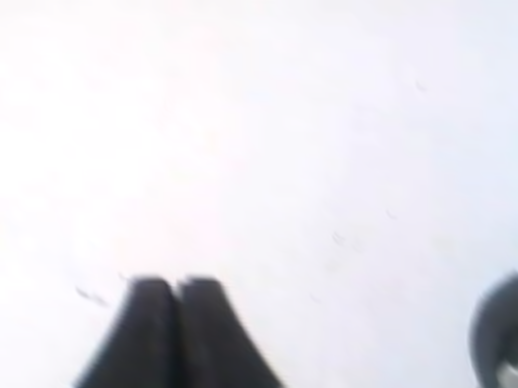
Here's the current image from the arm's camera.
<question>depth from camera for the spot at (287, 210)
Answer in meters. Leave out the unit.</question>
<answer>0.361</answer>
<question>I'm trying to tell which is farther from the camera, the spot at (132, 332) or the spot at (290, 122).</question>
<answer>spot at (290, 122)</answer>
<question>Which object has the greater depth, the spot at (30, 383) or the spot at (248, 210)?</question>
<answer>spot at (248, 210)</answer>
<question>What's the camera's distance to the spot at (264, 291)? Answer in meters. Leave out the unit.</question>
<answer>0.322</answer>
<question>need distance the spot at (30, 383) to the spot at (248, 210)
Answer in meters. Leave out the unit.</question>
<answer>0.122</answer>
